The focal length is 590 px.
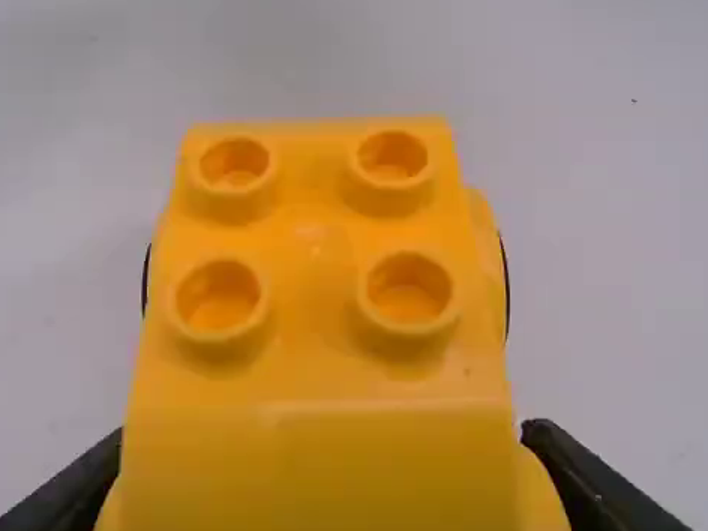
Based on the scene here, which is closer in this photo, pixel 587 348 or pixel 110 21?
pixel 587 348

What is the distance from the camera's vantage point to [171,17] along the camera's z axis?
18.6 centimetres

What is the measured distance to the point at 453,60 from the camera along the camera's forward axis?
0.175m

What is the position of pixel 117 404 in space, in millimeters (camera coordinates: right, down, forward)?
(-44, 26, 109)

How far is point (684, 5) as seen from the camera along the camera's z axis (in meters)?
0.197

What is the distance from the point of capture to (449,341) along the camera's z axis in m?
0.055

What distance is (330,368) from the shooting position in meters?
0.053

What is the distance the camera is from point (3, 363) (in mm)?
113

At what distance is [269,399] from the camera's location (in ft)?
0.169

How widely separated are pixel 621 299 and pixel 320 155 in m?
0.087

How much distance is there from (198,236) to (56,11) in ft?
0.564

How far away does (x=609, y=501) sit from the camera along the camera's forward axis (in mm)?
68

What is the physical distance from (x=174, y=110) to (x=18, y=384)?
0.083m

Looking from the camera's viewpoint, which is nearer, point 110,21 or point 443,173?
point 443,173

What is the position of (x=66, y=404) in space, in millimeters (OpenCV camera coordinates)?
(-54, 26, 109)

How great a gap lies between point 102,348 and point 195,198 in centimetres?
6.7

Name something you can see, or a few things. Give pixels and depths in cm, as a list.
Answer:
- taxi (312, 357): 5.4 cm

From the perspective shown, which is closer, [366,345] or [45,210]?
[366,345]
